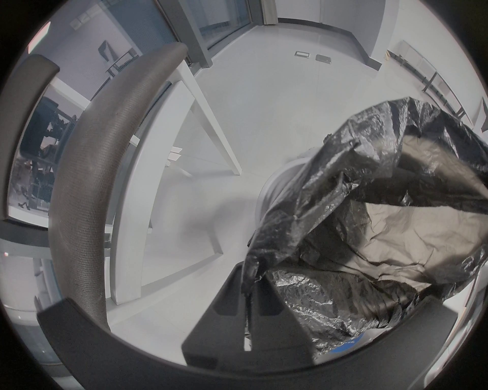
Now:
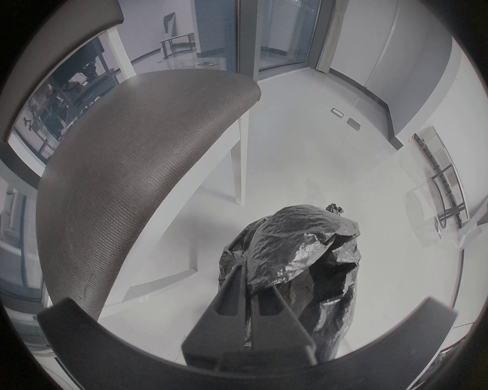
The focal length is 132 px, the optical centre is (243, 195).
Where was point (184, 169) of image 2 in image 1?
[128, 125]
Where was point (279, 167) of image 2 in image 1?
[263, 124]
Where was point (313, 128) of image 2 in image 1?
[283, 76]
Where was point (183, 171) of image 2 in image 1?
[129, 128]
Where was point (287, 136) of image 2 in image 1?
[260, 94]
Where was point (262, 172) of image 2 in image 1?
[248, 136]
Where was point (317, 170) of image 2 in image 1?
[303, 113]
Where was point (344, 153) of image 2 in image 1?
[324, 88]
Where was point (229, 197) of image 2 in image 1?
[226, 172]
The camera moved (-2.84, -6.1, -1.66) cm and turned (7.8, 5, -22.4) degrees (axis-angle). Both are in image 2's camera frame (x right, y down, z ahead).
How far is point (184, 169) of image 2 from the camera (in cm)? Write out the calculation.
Same point in image 1: (128, 125)
Lens distortion: too large to triangulate
Estimated depth ≈ 9.9 cm
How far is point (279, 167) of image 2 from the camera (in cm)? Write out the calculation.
Same point in image 1: (263, 124)
Lens distortion: too large to triangulate
Estimated depth ≈ 61.4 cm
